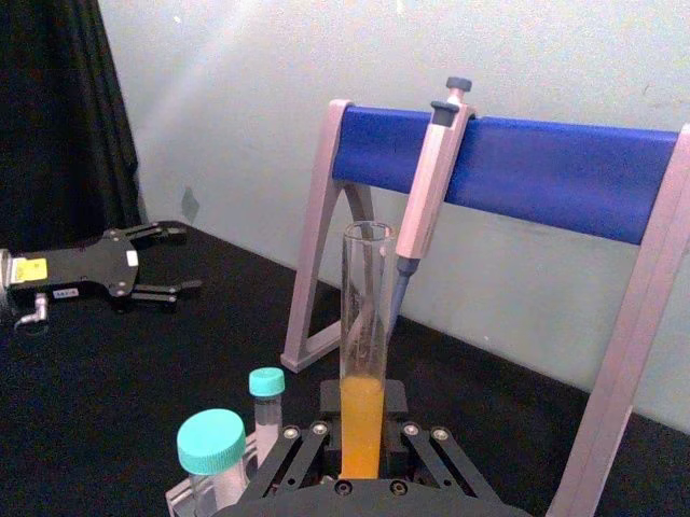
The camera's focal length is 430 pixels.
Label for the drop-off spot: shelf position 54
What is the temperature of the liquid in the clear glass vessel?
The photo can't show how warm or cold the liquid is, so I can't tell.
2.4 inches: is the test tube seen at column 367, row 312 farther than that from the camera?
Yes.
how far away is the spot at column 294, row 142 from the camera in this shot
23.9 inches.
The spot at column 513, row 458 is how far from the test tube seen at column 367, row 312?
12.0 inches.
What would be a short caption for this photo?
Robot gripper at a lab bench
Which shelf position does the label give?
Shelf position 54
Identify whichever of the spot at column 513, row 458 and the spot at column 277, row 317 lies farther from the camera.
The spot at column 277, row 317.
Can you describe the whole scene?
A gripper holds a clear glass tube containing orange liquid above a black surface. Behind it, a pipette hangs on a stand with a blue crossbar, and two containers with teal caps sit nearby. Another black robotic gripper is at the left, near a dark curtain and a pale wall.
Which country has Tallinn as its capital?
Tallinn is the capital of Estonia.
